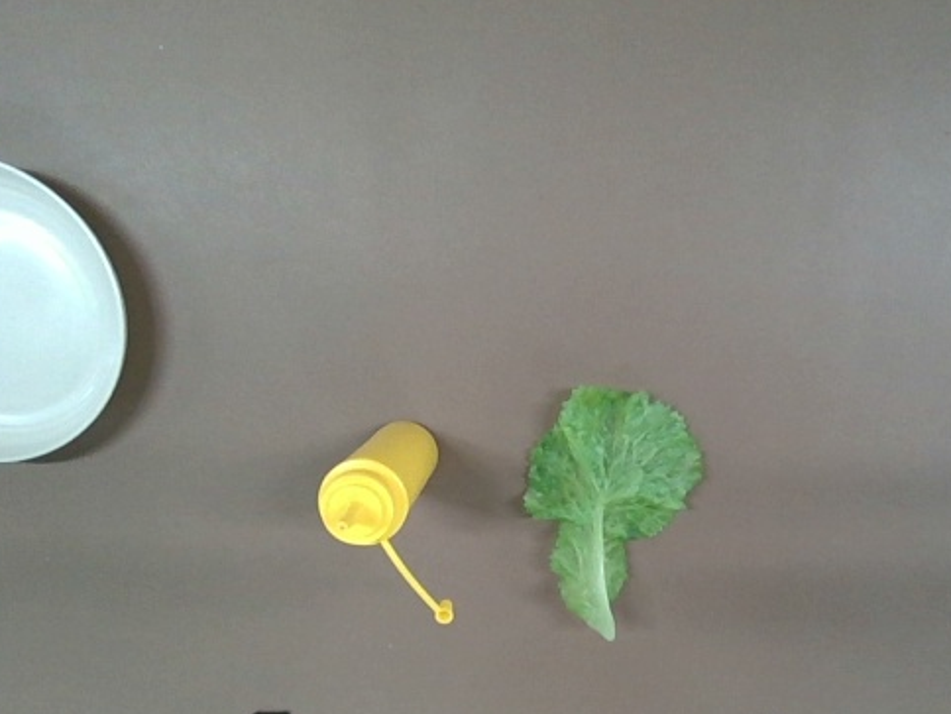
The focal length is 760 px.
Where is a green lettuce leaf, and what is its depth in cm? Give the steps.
Location: (612, 476)
Opposite edges: (556, 575), (653, 398)
Apparent size = sqrt((653 - 556)^2 + (575 - 398)^2) = 202 px
Real size ≈ 14.2 cm
Distance from the camera = focal length * real size / apparent size = 760 * 14.2 / 202 = 53.4 cm
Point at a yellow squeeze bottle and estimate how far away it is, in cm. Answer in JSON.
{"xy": [382, 484], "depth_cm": 39.7}
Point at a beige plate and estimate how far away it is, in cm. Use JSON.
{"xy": [18, 307], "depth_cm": 50.8}
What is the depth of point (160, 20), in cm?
47.8
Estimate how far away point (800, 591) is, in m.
0.564
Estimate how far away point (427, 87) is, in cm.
48.8
